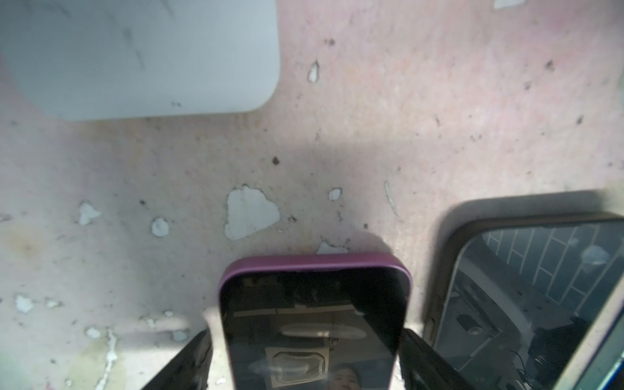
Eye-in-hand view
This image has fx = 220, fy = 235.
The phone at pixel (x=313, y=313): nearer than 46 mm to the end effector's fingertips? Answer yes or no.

Yes

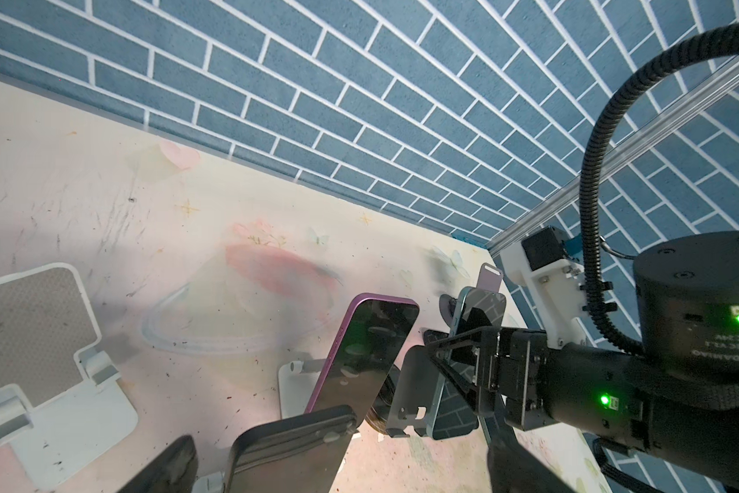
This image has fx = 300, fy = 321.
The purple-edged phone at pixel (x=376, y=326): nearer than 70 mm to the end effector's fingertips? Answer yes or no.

No

